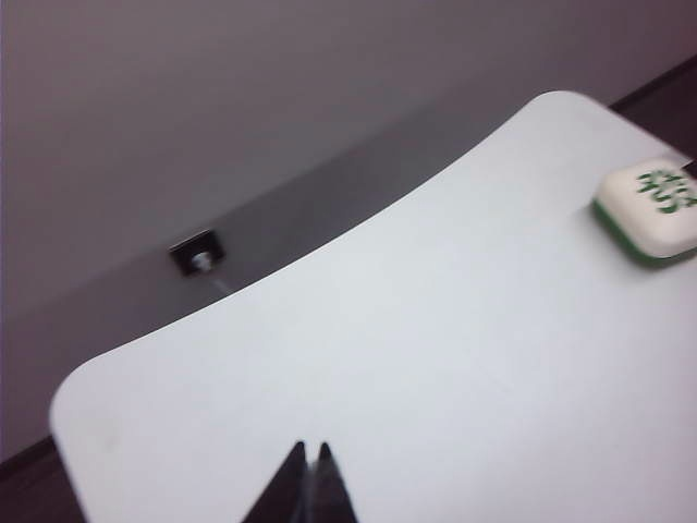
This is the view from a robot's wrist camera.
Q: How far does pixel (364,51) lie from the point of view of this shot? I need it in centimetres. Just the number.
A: 83.1
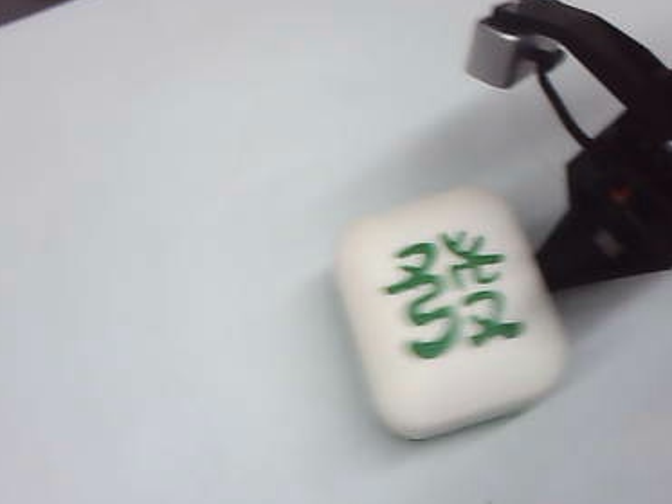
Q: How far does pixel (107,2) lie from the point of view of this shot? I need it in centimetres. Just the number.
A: 47.4
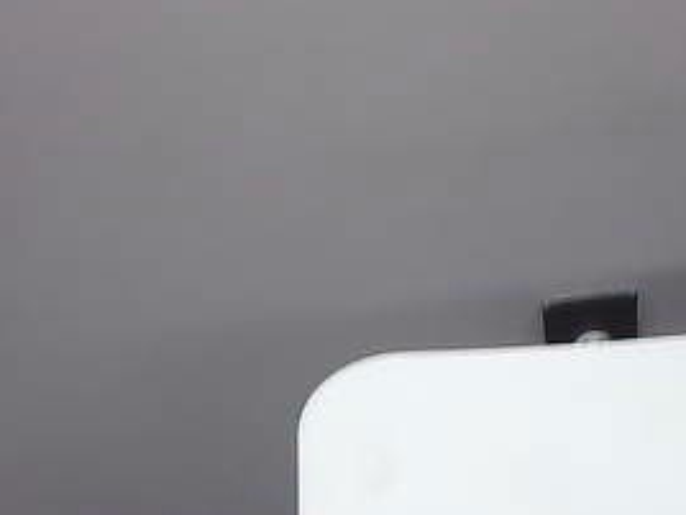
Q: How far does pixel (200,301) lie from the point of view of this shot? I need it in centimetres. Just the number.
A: 100.3
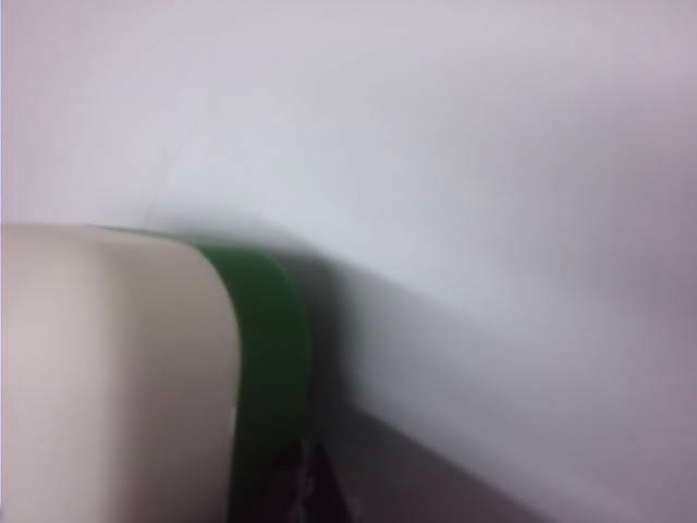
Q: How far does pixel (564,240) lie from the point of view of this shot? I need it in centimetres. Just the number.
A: 9.4
